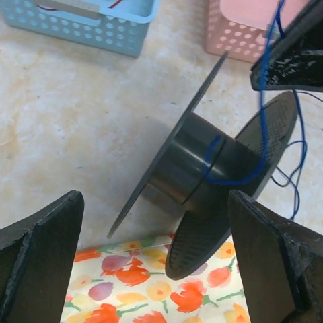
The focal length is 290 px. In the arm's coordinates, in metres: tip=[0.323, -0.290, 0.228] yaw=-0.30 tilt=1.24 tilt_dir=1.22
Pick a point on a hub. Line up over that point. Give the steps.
Hub: at (225, 176)
Going straight down, the gripper lands at: (132, 240)
Gap right in the image ≈ 0.066 m
Gap up in the image ≈ 0.037 m
Image right, in the arm's axes = (cos(yaw), sin(yaw)) = (cos(-0.30), sin(-0.30)) = (0.955, -0.296)
Image up, in the arm's axes = (-sin(yaw), cos(yaw)) = (0.296, 0.955)
Move = gap right × image right + gap up × image up = 0.066 × (0.955, -0.296) + 0.037 × (0.296, 0.955) = (0.074, 0.016) m
New position = tip + move = (0.323, -0.290) + (0.074, 0.016) = (0.397, -0.274) m
Length of the move = √(0.074² + 0.016²) = 0.076 m
Lined up before the move (within 0.02 m)? 0.076 ≥ 0.02, so no
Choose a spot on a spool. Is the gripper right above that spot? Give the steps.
Spool: at (195, 169)
Going straight down, the gripper lands at: (132, 240)
Gap right in the image ≈ 0.041 m
Gap up in the image ≈ 0.042 m
Image right, in the arm's axes = (cos(yaw), sin(yaw)) = (cos(-0.30), sin(-0.30)) = (0.955, -0.296)
Image up, in the arm's axes = (-sin(yaw), cos(yaw)) = (0.296, 0.955)
Move = gap right × image right + gap up × image up = 0.041 × (0.955, -0.296) + 0.042 × (0.296, 0.955) = (0.052, 0.028) m
New position = tip + move = (0.323, -0.290) + (0.052, 0.028) = (0.375, -0.262) m
Length of the move = √(0.052² + 0.028²) = 0.059 m
Lined up (within 0.02 m)? 0.059 ≥ 0.02, so no
